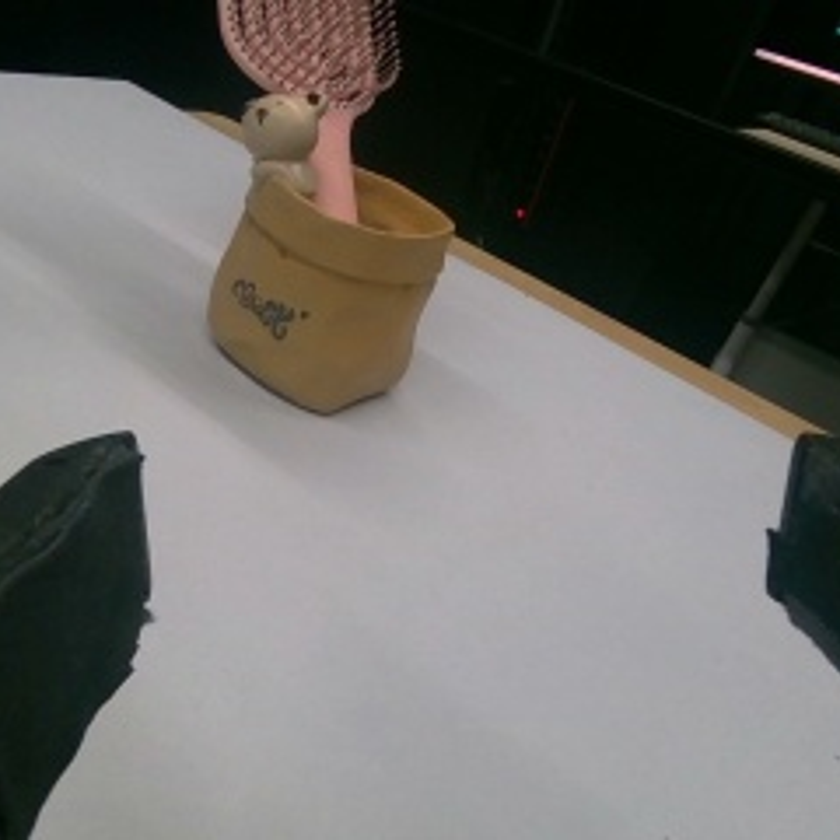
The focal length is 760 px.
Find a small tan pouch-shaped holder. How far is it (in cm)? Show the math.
Location: (323, 285)
Edges: (227, 252), (419, 319)
Span in the image = √((419 − 227)² + (319 − 252)²) = 203 px
Actual span ≈ 7.7 cm
Distance from the camera = focal length × actual span / span in the image = 760 × 7.7 / 203 = 28.8 cm
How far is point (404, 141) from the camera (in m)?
1.796
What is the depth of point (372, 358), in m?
0.291
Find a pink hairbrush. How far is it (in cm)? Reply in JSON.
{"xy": [309, 43], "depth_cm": 30.2}
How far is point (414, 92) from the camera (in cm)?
173.6
